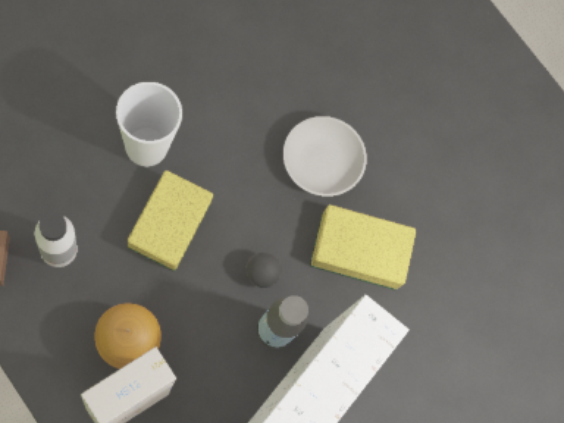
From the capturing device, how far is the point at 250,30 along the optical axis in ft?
4.111

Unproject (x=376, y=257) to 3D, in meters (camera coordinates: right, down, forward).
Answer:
(0.112, 0.056, 1.153)

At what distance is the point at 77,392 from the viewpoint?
1082 mm

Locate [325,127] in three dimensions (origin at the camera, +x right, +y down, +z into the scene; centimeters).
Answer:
(5.3, -10.5, 121.4)

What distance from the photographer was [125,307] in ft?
3.485

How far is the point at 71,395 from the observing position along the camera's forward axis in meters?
1.080

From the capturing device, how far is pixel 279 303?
3.413 ft

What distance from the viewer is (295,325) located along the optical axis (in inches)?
40.58

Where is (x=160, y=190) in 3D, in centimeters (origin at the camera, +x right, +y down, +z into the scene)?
(-14.5, -2.6, 113.7)

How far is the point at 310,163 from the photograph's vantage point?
120.8cm

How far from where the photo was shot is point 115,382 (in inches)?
36.77

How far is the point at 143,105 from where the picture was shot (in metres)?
1.132
